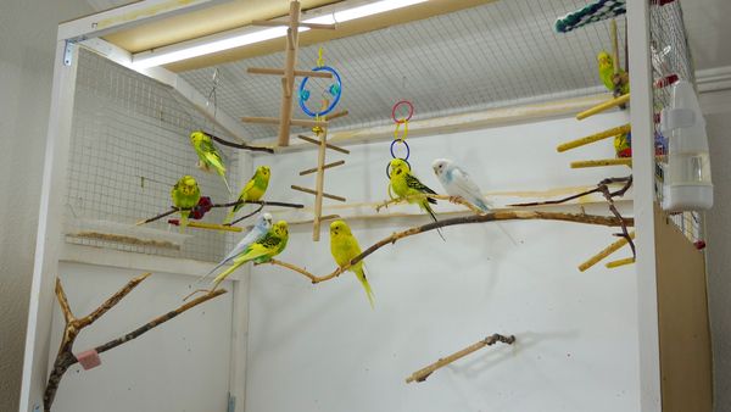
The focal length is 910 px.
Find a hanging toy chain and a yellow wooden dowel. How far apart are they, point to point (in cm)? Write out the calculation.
Hanging toy chain: at (401, 132), depth ≈ 221.0 cm
Yellow wooden dowel: at (595, 138), depth ≈ 158.5 cm
Offset in the image plane ≈ 31.8 cm
Depth offset = 221.0 - 158.5 = 62.5 cm
Total distance = sqrt(offset in the image plane^2 + depth offset^2) = sqrt(31.8^2 + 62.5^2) = 70.1 cm
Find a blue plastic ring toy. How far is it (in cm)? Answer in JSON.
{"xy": [330, 89], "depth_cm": 191.1}
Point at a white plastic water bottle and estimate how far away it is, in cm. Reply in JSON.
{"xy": [686, 152], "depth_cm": 126.5}
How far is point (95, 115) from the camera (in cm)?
198.4
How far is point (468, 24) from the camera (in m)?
1.920
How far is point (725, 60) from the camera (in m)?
1.942
